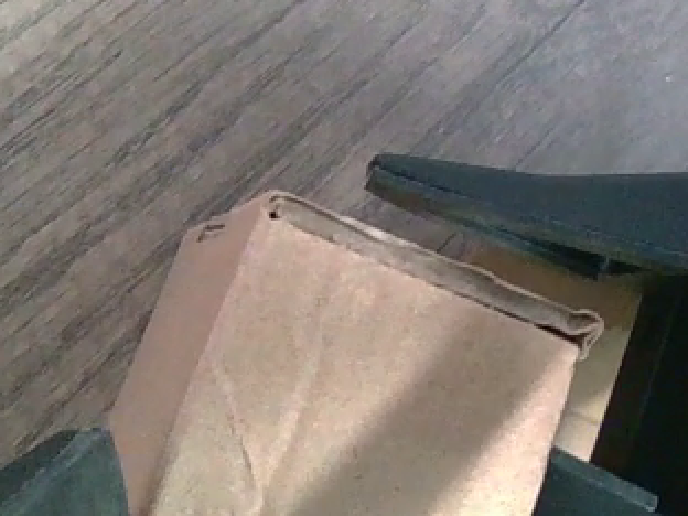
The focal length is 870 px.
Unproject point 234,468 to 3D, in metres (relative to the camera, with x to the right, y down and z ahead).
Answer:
(-0.015, 0.029, 0.127)

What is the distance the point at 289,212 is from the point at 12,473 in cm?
5.6

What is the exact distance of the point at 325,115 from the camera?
207mm

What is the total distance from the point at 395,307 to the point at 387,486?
1.04 inches

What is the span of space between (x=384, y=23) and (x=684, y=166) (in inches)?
4.16

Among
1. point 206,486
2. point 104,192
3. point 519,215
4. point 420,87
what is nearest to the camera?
point 206,486

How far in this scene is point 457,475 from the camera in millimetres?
135

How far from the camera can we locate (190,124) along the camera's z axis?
19.5 centimetres

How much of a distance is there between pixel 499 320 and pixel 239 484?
4.6 cm

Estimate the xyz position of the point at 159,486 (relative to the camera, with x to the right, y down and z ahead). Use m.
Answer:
(-0.025, 0.031, 0.125)

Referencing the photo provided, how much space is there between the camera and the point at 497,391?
0.137 metres

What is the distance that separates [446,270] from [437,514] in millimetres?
37

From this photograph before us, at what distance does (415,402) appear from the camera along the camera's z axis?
0.133m

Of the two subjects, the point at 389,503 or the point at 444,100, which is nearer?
the point at 389,503

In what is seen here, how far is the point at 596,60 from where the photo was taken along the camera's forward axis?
0.238m

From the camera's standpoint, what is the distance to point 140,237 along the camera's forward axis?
0.192 m

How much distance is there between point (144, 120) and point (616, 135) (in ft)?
0.434

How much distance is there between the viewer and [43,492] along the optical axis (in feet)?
0.262

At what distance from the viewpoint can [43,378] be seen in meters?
0.185

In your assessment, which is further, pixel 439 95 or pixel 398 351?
pixel 439 95

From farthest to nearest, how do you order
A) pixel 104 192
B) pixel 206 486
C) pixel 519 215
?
1. pixel 104 192
2. pixel 519 215
3. pixel 206 486

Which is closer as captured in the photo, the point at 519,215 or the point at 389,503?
the point at 389,503

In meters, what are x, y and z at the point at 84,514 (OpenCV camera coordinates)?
(-0.024, 0.023, 0.085)
